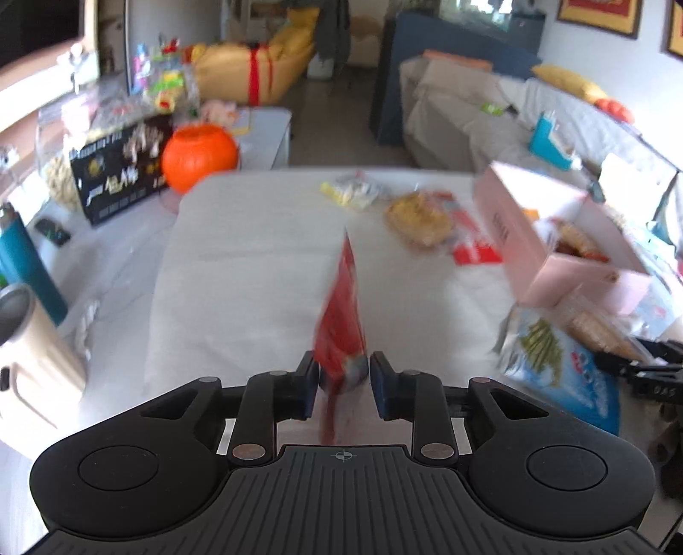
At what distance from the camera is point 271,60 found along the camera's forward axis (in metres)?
1.38

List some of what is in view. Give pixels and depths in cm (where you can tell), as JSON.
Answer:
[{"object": "red packet", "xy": [474, 248], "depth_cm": 33.2}, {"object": "mug", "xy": [30, 342]}, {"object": "orange pumpkin bowl", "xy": [199, 156], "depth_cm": 48.9}, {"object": "yellow candy bag", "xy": [350, 192], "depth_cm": 37.7}, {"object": "clear pastry packet", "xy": [421, 218]}, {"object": "black box", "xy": [120, 171], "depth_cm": 47.9}]

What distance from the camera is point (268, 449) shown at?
0.06m

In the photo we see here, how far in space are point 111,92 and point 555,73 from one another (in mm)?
1827

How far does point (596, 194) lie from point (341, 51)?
1532 millimetres

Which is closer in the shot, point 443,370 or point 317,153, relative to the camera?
point 443,370

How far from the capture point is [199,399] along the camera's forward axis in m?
0.08

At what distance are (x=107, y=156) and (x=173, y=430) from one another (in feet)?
2.02

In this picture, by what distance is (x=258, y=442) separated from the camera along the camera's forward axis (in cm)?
6.4

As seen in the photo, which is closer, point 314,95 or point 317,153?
point 317,153

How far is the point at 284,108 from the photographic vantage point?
232.7cm

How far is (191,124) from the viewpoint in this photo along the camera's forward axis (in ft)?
1.88

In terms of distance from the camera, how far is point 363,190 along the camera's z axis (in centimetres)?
38.0

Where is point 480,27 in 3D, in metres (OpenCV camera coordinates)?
(0.877, -1.611, 1.397)

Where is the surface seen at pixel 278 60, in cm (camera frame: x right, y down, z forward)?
(-34.9, -120.2, 140.3)

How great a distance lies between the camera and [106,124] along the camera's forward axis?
432 millimetres

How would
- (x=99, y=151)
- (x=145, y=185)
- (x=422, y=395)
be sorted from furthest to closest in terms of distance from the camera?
(x=145, y=185)
(x=99, y=151)
(x=422, y=395)

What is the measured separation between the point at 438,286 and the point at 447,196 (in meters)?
0.18
